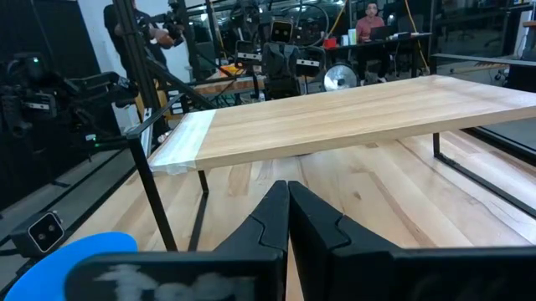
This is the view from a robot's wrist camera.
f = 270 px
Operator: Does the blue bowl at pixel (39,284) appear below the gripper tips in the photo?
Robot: Yes.
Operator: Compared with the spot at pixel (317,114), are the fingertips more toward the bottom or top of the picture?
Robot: The fingertips are nearer the bottom of the picture than the spot at pixel (317,114).
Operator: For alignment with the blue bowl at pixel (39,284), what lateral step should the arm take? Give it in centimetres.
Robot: Something like 25.5 cm to the left.
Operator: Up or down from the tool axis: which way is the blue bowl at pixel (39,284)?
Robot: You'd move down.
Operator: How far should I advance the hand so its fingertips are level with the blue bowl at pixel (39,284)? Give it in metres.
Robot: It's 0.125 m.
